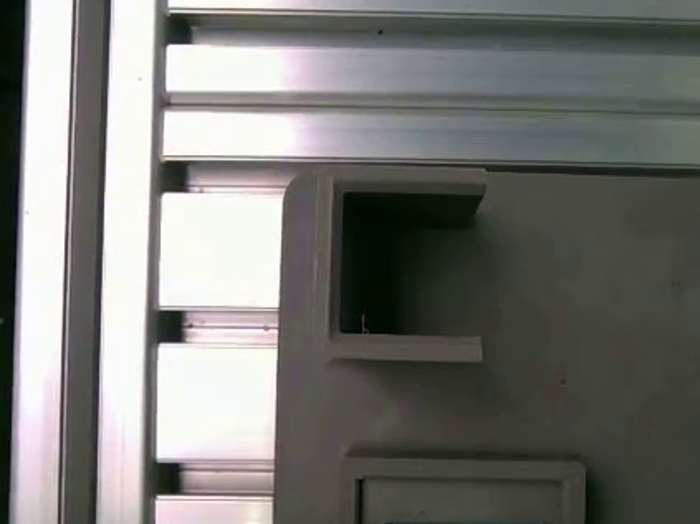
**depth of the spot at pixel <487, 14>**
18.1 cm.

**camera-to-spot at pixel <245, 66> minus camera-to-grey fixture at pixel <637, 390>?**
2.7 cm.

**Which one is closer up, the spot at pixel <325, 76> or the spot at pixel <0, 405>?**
The spot at pixel <325, 76>.

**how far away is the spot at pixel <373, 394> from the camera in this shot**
16.6 cm.

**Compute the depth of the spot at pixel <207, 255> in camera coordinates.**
18.1 cm.

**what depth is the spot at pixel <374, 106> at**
18.3 cm.

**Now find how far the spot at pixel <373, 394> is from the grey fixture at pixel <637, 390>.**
6.8 cm.

